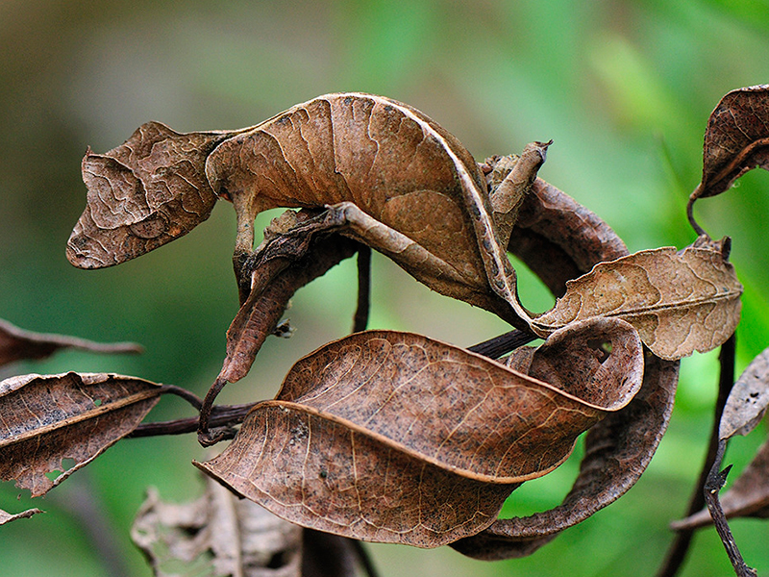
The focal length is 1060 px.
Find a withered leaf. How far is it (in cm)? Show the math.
Location: (423, 431)
Endpoints: (215, 477), (638, 377)
Span in the image = sqrt((638 - 215)^2 + (477 - 377)^2) = 435 px
Real span ≈ 4.6 cm
Distance from the camera = focal length * real span / span in the image = 1060 * 4.6 / 435 = 11.2 cm
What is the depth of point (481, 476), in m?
0.110
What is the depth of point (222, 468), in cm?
11.5
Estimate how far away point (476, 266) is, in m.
0.115
